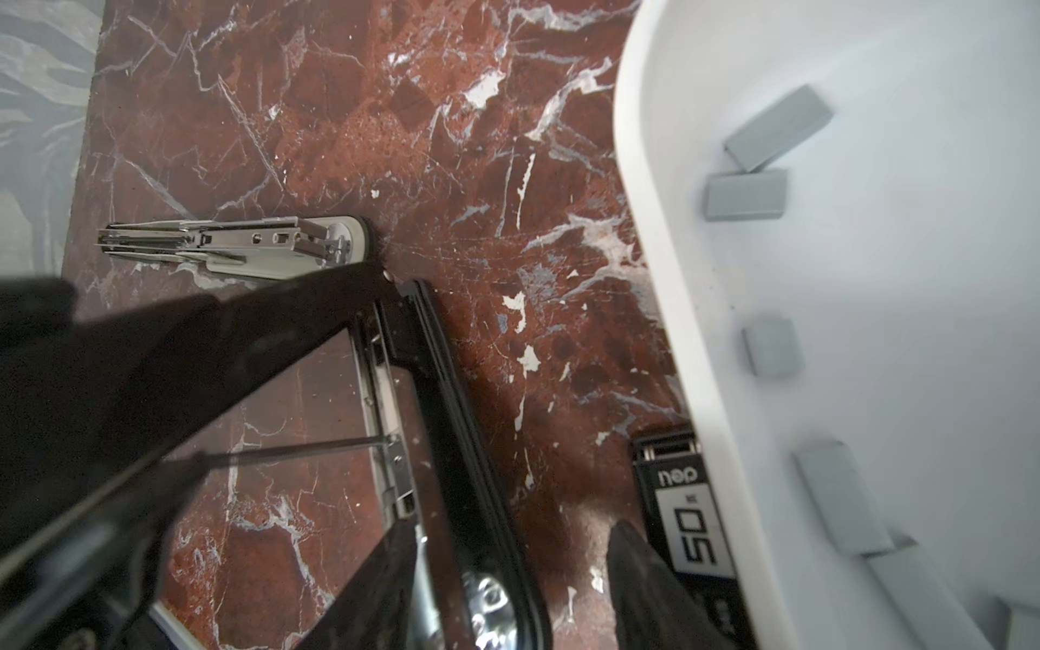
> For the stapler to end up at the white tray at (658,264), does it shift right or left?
right
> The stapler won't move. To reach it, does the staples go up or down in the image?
down
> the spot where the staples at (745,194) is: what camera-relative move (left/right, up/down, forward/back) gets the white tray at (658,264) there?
right: 47 mm / up: 29 mm / forward: 45 mm
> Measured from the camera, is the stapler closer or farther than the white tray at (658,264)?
farther
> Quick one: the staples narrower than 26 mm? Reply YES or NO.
YES
